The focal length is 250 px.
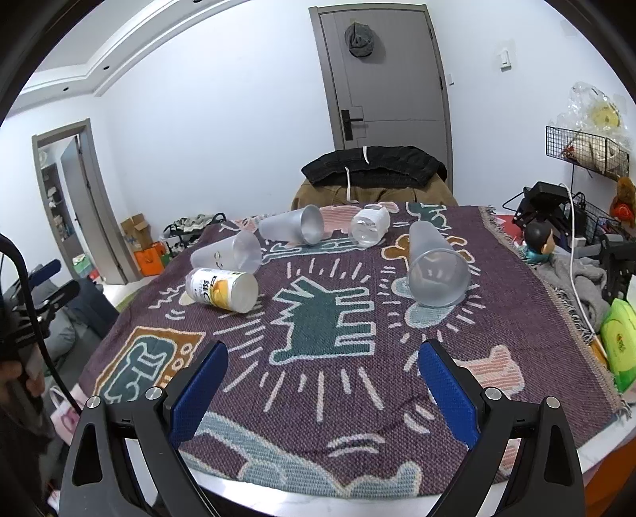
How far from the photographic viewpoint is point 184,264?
1.753 ft

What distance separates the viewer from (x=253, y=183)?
72.74 inches

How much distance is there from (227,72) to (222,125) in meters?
0.47

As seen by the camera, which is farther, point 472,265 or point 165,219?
point 165,219

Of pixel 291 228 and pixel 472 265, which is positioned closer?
pixel 472 265

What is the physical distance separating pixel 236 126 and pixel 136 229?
154.9 cm

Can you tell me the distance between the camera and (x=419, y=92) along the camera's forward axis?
130.1 cm

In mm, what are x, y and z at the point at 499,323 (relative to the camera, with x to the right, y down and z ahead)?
(228, 65, 249)

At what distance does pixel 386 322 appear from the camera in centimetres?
30.6

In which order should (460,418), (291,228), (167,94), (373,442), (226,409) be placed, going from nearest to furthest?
(460,418)
(373,442)
(226,409)
(291,228)
(167,94)

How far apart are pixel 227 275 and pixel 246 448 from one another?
9.66 inches

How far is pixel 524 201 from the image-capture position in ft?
1.34

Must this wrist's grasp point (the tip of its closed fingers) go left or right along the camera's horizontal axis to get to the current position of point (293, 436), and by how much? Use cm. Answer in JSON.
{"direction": "left", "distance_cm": 2.8}

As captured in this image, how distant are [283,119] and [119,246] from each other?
227.6 centimetres

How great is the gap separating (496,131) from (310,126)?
125.5 centimetres

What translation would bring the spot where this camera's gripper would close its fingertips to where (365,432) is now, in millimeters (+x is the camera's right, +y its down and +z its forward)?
(39, 108, 58)

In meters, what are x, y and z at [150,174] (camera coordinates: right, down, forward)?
(-1.703, -0.984, 1.849)

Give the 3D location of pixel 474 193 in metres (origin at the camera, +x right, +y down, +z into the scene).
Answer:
(0.969, -0.504, 1.277)

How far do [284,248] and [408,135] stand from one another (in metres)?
1.52

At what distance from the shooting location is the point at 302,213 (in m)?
0.49

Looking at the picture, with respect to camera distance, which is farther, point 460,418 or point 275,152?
point 275,152

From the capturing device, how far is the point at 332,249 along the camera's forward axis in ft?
1.64

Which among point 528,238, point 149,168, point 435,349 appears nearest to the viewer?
point 435,349

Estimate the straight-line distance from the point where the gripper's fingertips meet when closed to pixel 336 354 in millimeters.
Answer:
157

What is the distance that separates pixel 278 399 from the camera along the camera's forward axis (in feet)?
0.76

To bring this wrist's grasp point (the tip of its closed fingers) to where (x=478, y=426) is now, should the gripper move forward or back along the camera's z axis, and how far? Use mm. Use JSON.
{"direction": "back", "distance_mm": 76}

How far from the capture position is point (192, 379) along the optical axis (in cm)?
7.7
